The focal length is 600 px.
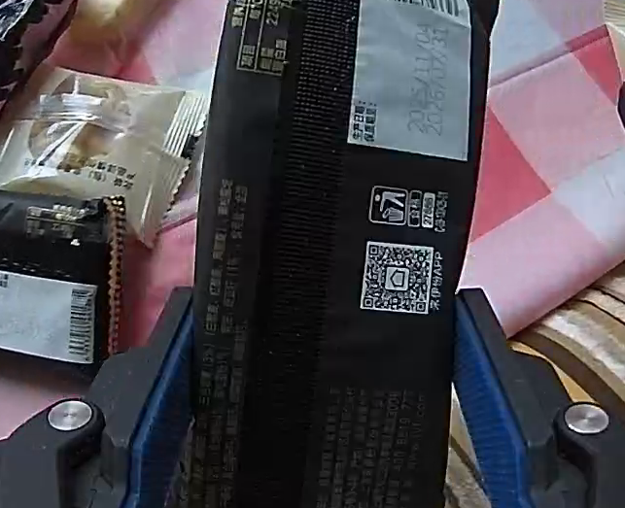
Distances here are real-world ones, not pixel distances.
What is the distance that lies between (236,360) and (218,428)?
0.014m

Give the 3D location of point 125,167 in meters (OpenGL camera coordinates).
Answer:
(-0.064, 0.028, -0.196)

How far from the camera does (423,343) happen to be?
0.355 ft

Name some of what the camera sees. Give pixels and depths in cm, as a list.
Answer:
- long black snack packet (336, 216): 10.7 cm

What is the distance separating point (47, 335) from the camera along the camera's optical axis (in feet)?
0.573

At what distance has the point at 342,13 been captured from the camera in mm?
108

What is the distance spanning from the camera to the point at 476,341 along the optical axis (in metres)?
0.097

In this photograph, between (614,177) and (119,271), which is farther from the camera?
(614,177)

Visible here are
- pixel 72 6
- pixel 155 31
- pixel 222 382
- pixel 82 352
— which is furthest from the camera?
pixel 155 31

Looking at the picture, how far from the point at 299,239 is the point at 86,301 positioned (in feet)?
0.322

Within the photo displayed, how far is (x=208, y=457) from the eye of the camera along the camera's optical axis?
107 mm

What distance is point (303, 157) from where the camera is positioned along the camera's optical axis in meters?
0.107

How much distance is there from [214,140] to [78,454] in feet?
0.199

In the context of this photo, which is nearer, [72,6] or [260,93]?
[260,93]

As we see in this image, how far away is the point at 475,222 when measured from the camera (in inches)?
8.29

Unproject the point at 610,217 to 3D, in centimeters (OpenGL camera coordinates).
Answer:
(11.4, 1.1, -21.0)

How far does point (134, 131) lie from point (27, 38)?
2.25 inches

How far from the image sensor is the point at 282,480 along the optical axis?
0.354 feet
